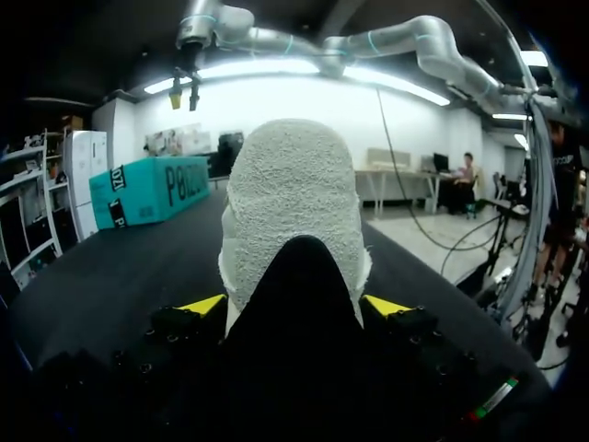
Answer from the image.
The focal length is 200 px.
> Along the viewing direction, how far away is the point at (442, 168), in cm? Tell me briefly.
The range from the camera to the point at (442, 168) is 324.9cm.
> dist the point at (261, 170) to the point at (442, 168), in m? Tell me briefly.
From the point at (261, 170) to the point at (442, 168) it is 4.710m.
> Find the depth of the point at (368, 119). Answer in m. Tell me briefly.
Relative to the camera, the point at (368, 119) sits at a depth of 2.970m.
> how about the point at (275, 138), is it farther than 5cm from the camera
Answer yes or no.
yes
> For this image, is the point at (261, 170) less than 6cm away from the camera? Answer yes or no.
no
